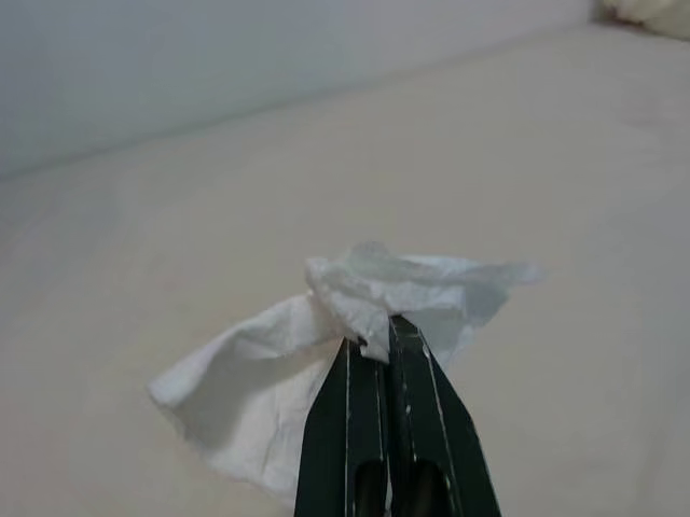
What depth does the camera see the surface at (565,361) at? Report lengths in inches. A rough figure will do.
10 inches

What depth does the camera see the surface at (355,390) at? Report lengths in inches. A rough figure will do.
3 inches

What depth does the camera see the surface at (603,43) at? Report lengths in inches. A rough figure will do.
32 inches

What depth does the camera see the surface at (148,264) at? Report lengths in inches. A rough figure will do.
21 inches

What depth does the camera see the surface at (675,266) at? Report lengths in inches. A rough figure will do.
12 inches

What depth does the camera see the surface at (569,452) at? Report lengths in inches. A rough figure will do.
9 inches

